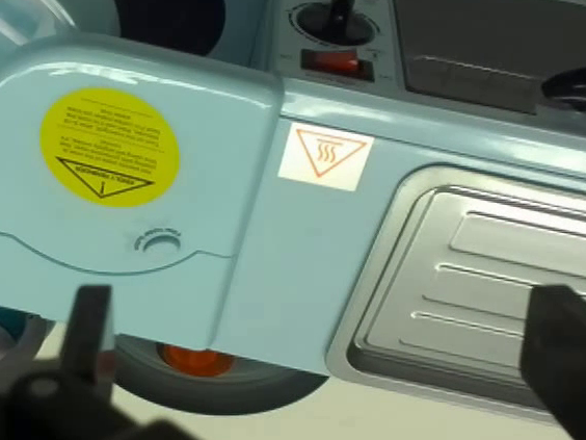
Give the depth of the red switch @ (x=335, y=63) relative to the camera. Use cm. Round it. Its depth is about 33 cm.
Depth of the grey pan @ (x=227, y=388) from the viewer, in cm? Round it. It's 69 cm away.
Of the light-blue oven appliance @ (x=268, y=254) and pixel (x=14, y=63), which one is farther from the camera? The light-blue oven appliance @ (x=268, y=254).
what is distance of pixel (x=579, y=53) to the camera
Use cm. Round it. Estimated at 39 cm.
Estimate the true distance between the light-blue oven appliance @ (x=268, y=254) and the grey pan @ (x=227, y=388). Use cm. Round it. The distance is about 34 cm.
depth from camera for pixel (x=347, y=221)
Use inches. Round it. It's about 14 in away.
